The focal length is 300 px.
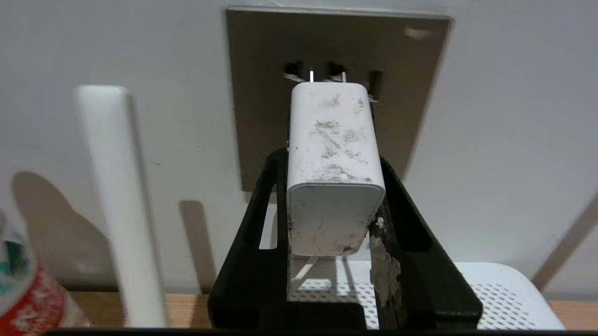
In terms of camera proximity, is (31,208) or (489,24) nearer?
(489,24)

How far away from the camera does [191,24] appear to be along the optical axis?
4.74 inches

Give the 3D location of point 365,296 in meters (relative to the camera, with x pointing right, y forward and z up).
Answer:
(0.042, 0.199, -0.082)

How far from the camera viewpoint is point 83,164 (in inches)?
6.27

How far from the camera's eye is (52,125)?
5.74 inches

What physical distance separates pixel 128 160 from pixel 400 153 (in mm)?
115

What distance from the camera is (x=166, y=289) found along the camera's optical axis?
0.223 meters

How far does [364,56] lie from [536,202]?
0.468ft

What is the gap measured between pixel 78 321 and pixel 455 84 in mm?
219

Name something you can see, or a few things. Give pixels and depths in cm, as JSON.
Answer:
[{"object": "bottle", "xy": [23, 289], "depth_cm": 11.8}]

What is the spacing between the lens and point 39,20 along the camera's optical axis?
12.0cm

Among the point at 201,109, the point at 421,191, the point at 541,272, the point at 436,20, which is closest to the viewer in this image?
the point at 436,20

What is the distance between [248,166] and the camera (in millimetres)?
148

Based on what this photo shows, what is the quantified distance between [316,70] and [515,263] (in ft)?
0.655

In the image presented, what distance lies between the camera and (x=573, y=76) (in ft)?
0.438

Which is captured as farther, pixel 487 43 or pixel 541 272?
pixel 541 272

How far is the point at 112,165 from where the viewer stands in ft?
0.297

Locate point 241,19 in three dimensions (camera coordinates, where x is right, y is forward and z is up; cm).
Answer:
(-2.2, 11.0, 5.6)
